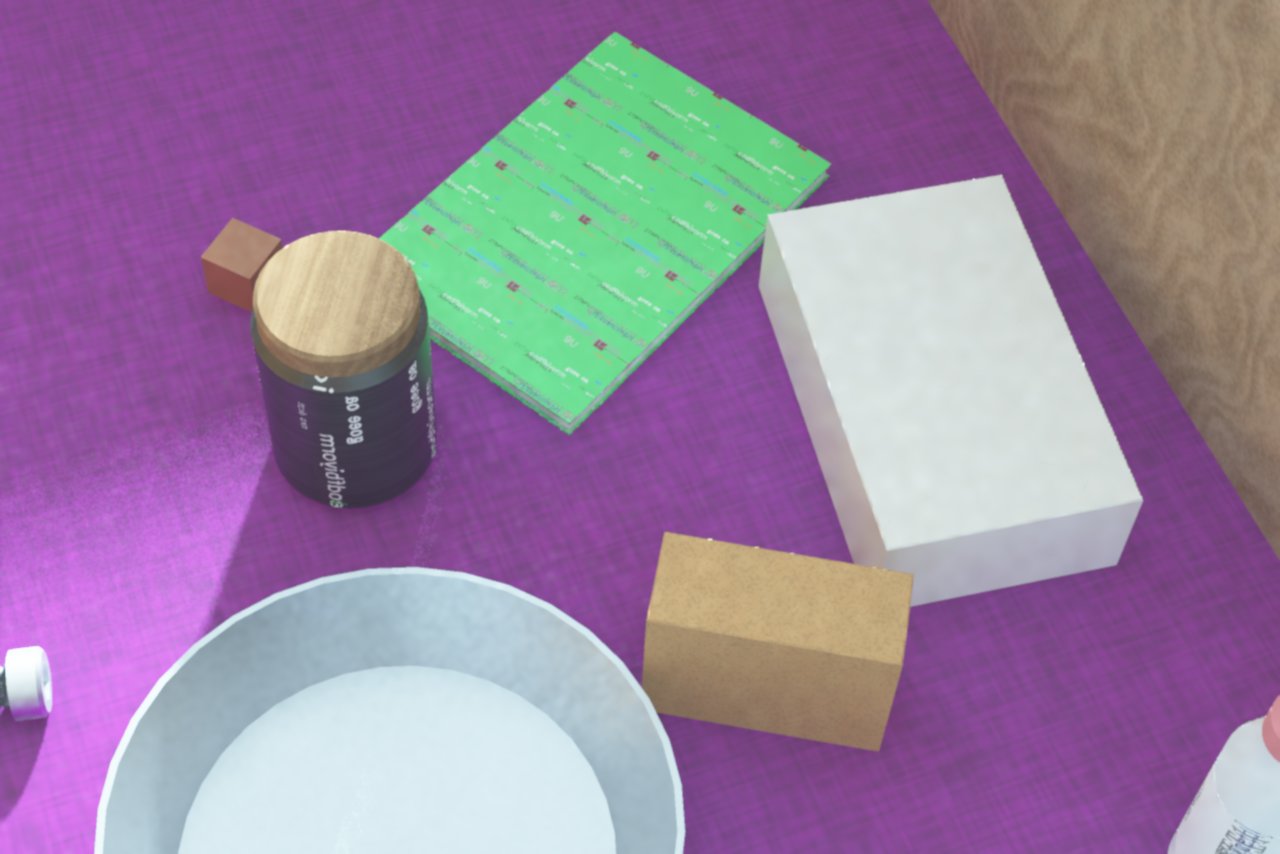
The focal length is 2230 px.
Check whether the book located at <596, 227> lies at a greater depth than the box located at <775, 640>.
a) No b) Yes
b

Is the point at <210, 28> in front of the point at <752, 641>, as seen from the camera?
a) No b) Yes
a

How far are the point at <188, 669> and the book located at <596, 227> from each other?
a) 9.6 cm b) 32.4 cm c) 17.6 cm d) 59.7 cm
b

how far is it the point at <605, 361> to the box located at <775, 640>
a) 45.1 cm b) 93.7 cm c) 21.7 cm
c

